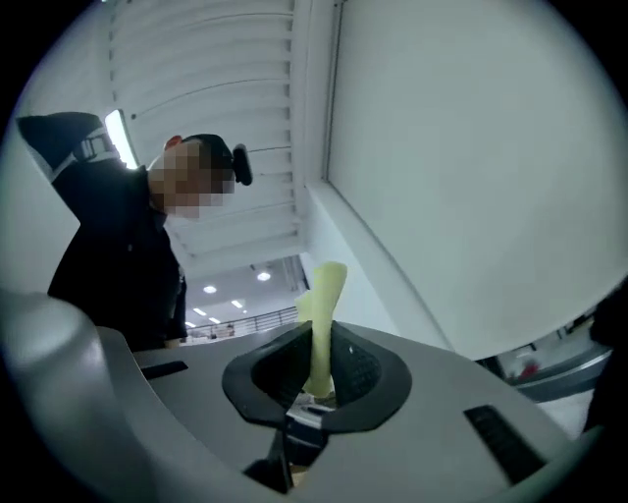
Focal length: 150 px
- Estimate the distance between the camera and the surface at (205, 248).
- ~1.99 metres.
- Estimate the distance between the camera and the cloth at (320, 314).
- ~0.10 metres.
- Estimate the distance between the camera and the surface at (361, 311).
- ~0.93 metres.
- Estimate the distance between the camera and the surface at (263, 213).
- ~1.99 metres.
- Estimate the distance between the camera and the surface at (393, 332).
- ~0.60 metres.
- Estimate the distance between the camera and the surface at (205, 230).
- ~1.80 metres.
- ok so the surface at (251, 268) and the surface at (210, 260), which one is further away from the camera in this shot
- The surface at (251, 268).
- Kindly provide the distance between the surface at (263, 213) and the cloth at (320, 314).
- ~2.13 metres.
